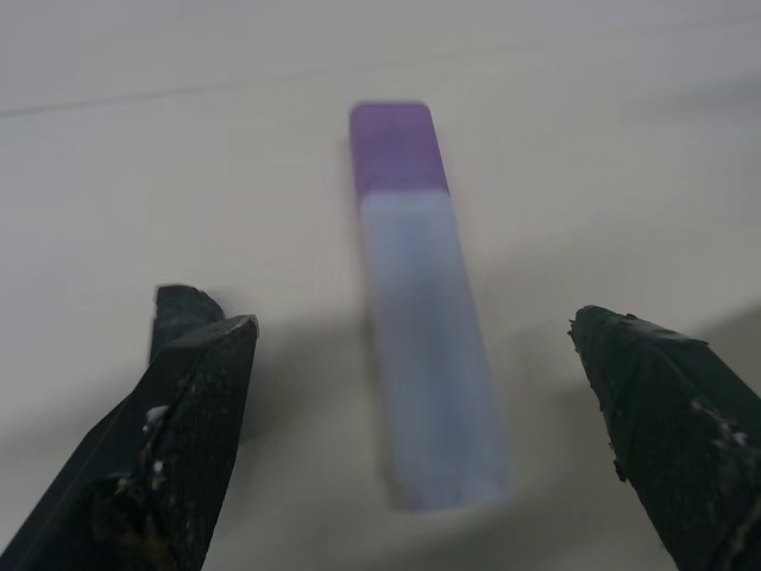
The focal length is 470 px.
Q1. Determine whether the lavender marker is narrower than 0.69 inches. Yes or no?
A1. No.

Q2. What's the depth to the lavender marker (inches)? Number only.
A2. 5

